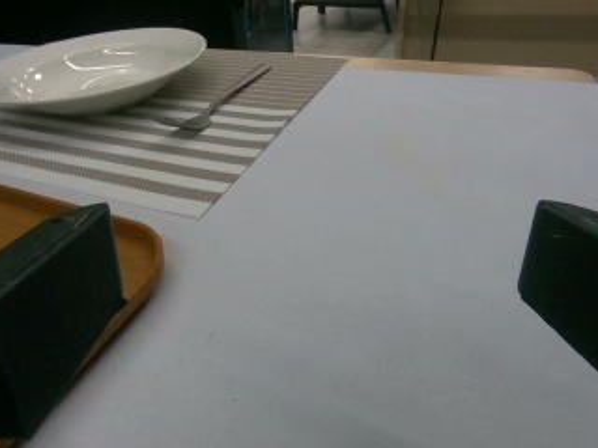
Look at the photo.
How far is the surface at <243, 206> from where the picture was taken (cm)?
Approx. 23.6 cm.

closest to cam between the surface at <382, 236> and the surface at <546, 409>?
The surface at <546, 409>.

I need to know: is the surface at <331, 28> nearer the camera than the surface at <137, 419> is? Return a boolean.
False

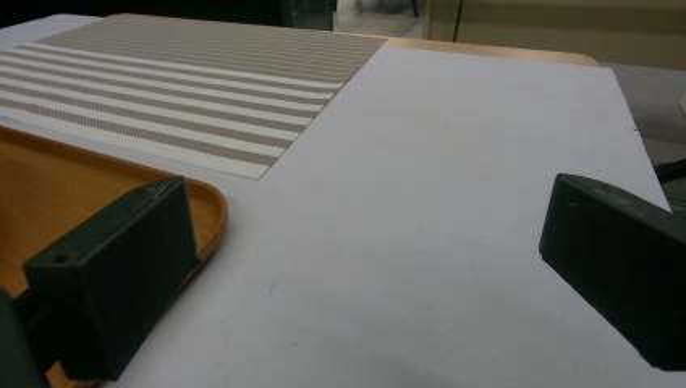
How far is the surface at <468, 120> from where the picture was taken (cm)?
Approx. 27.0 cm.

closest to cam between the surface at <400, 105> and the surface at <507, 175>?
The surface at <507, 175>.

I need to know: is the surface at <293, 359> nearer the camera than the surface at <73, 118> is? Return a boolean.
True

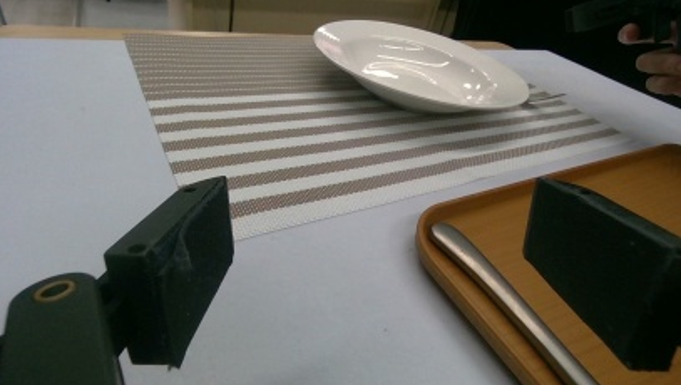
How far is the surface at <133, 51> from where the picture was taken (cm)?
Approx. 32.4 cm.

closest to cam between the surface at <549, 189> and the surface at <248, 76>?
The surface at <549, 189>.

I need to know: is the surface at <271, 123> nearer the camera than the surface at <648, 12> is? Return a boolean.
True

